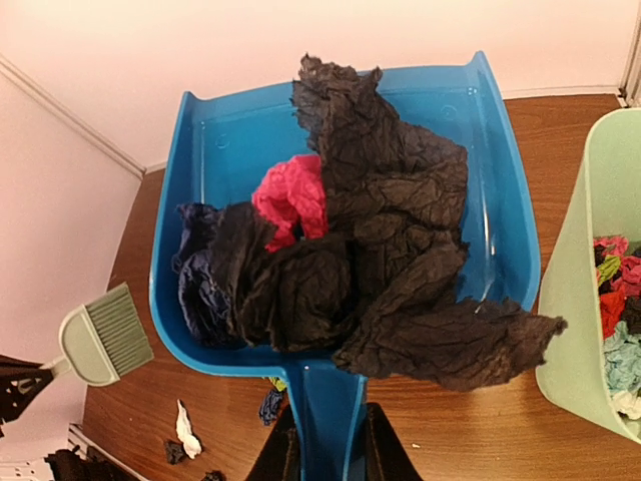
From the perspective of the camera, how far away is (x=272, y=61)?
0.54 metres

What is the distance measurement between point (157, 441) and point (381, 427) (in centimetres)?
61.3

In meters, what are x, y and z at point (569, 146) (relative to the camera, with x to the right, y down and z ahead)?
(0.371, -0.139, 0.412)

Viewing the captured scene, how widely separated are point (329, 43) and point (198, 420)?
64.7cm

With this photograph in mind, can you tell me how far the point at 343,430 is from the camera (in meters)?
0.07

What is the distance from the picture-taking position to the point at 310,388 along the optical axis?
0.263 feet

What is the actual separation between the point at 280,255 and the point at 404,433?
1.228 ft

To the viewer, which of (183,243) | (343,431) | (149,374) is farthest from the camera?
(149,374)

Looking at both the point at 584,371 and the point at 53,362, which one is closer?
the point at 584,371

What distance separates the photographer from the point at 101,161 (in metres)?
0.78

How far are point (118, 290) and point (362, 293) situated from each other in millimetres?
384

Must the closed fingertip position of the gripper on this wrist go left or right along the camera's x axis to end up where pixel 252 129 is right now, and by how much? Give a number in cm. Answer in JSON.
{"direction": "left", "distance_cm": 3.0}

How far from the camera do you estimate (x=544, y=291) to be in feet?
0.95

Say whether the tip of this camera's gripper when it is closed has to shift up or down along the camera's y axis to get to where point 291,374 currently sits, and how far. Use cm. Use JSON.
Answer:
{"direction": "up", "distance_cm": 2.1}

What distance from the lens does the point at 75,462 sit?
0.41 m

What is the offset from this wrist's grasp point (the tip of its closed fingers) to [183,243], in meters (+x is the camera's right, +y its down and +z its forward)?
(-0.047, -0.053, 0.010)

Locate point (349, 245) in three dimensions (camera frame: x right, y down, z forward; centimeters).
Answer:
(0.6, 0.2, 9.0)

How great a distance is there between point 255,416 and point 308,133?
1.483 feet

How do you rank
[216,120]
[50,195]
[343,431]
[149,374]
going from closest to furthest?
1. [343,431]
2. [216,120]
3. [149,374]
4. [50,195]

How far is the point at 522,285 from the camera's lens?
0.258 feet

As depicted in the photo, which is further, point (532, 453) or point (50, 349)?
point (50, 349)

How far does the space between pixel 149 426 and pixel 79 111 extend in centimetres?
75.0

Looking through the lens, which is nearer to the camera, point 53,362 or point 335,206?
point 335,206

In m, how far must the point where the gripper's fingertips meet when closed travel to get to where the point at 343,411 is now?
0.02

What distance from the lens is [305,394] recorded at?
8.0 centimetres

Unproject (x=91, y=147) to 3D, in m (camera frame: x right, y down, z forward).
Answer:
(-0.633, -0.245, 0.747)

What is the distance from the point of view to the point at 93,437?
550 millimetres
